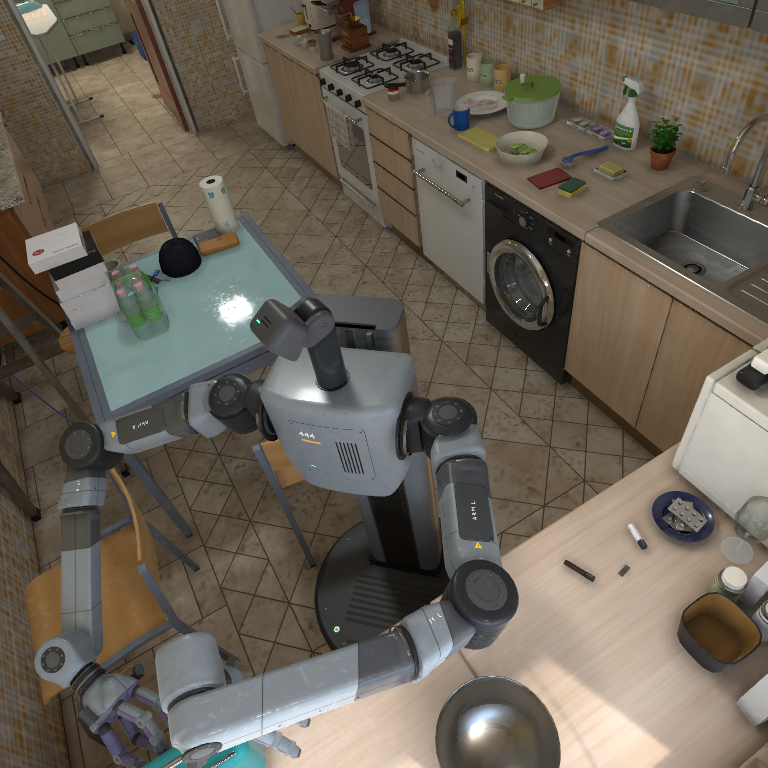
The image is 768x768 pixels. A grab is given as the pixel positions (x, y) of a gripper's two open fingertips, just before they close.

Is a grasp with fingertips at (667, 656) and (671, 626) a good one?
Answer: No

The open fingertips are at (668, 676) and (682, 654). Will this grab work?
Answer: No

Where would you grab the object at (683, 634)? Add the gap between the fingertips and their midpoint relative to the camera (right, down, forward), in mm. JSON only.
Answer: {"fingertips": [[698, 669], [700, 639]], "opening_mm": 57, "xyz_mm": [597, 512, 1113]}

